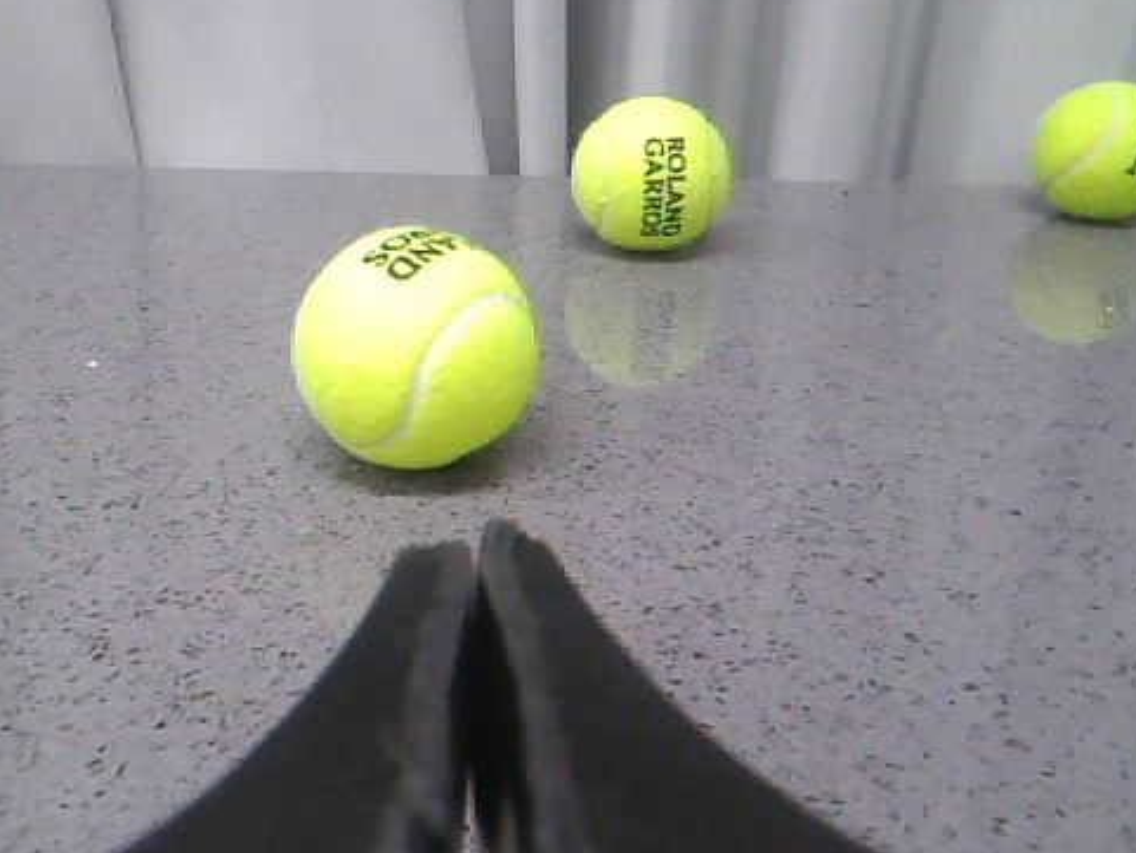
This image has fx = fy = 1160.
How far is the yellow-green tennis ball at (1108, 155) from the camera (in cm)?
54.2
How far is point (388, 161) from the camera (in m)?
0.662
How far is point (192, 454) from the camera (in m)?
0.344
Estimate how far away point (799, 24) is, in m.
0.628
